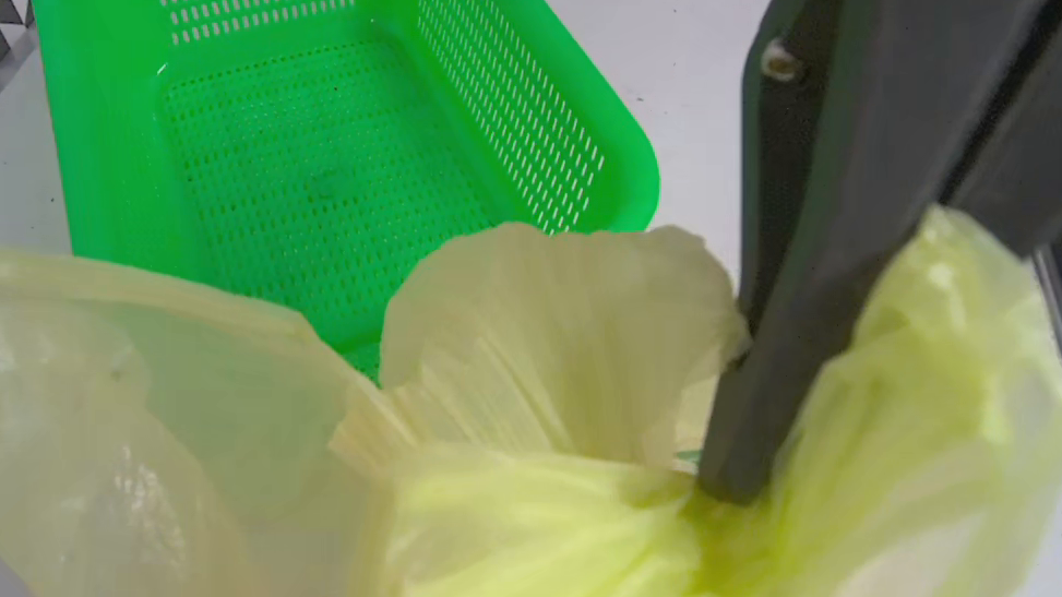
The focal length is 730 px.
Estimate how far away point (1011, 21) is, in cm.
6.9
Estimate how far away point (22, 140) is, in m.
0.492
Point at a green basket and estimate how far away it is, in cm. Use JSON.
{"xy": [327, 93], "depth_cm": 50.1}
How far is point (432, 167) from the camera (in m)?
0.464
